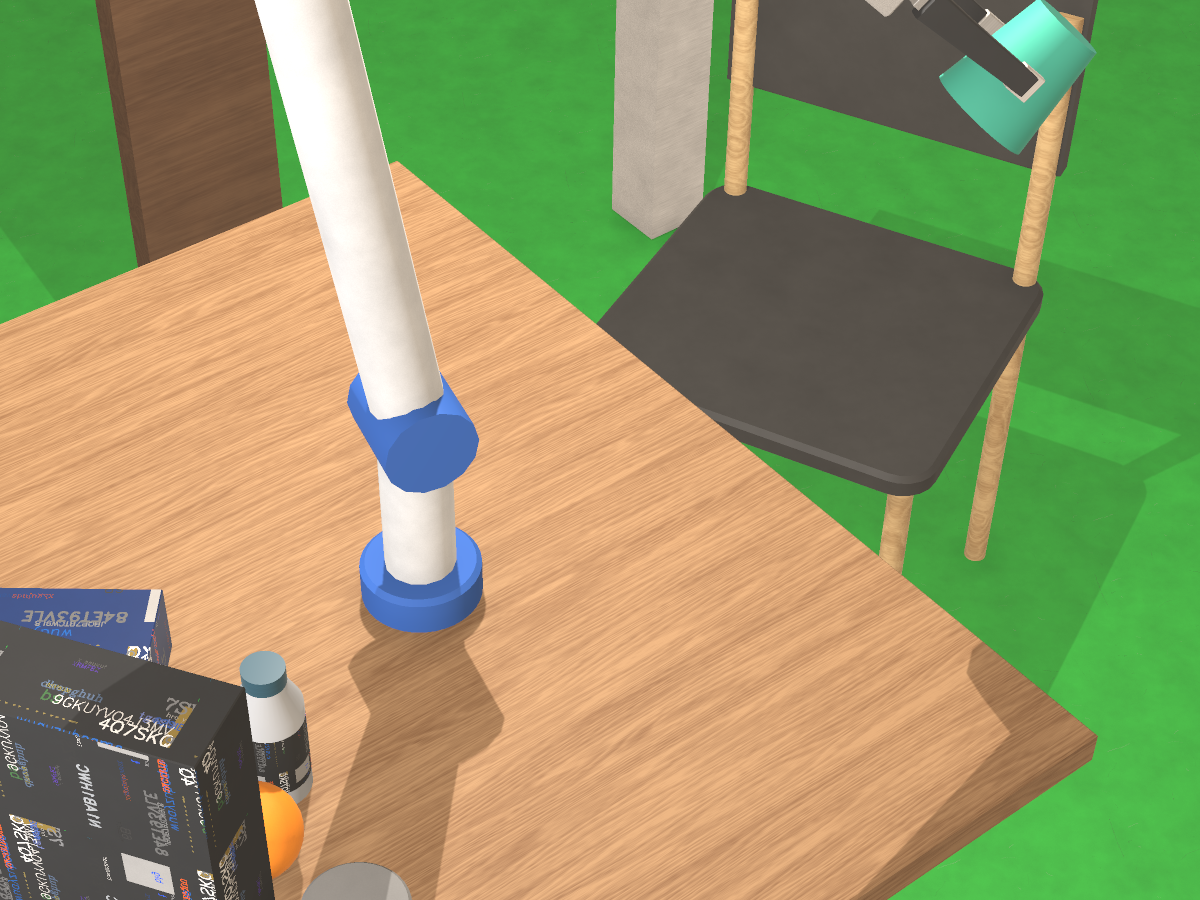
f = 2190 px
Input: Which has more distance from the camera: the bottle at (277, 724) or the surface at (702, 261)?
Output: It's the surface at (702, 261).
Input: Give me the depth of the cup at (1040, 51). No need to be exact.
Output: The depth is 1.5 metres.
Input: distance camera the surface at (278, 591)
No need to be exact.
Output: 1.6 metres.
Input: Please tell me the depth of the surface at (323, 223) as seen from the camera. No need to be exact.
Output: Its depth is about 1.4 metres.
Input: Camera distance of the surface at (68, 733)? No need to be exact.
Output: Looks like 1.2 metres.
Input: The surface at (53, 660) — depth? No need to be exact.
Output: Roughly 1.2 metres.
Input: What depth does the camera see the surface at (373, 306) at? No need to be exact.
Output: About 1.4 metres.
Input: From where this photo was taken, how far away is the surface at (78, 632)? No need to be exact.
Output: Estimated at 1.5 metres.
